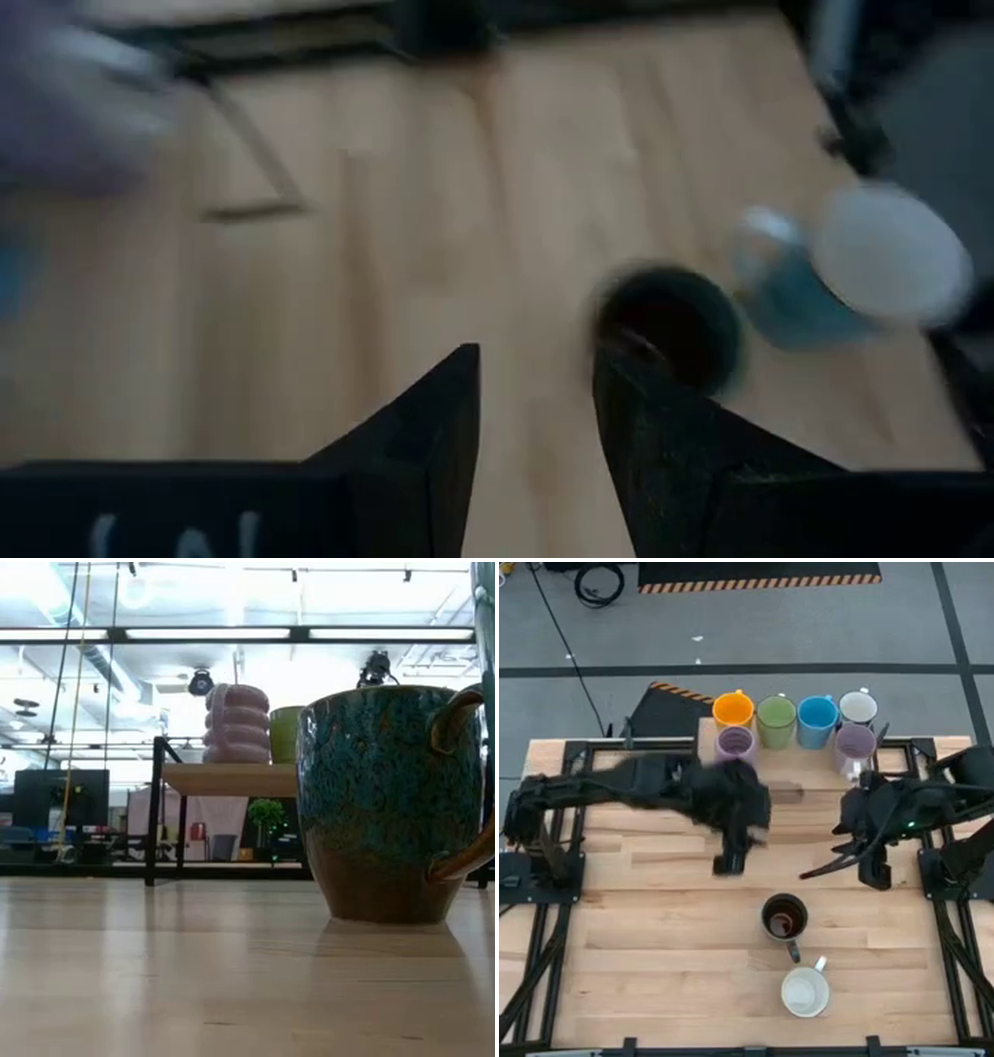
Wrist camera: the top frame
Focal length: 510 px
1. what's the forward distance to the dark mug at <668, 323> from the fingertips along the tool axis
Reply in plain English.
Still 24.2 cm.
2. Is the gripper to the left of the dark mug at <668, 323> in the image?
Yep.
